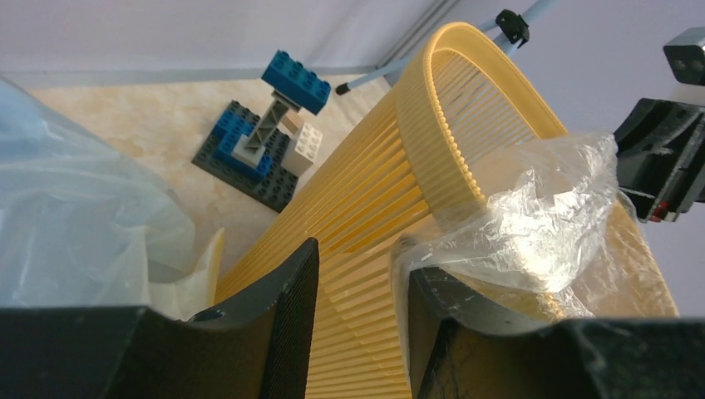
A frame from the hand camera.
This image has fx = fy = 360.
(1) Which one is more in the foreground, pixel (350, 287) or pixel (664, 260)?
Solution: Pixel (350, 287).
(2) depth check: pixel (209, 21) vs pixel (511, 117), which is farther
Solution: Pixel (209, 21).
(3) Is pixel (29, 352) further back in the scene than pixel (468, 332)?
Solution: No.
